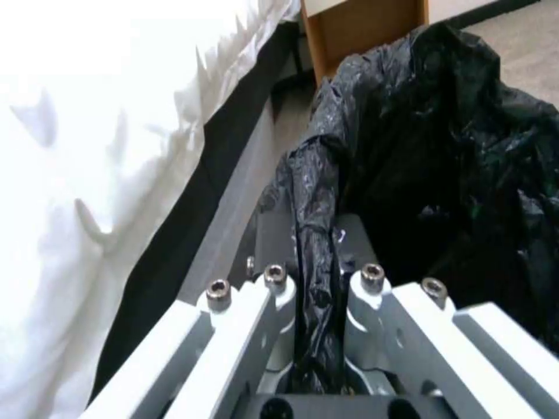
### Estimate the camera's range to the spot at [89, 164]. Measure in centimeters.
about 25.0 cm

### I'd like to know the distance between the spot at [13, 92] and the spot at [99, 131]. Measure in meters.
about 0.063 m

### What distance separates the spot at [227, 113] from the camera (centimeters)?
about 61.0 cm

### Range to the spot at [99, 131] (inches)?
about 10.2 in

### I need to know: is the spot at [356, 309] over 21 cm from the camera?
no

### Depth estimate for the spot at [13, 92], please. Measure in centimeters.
about 20.4 cm

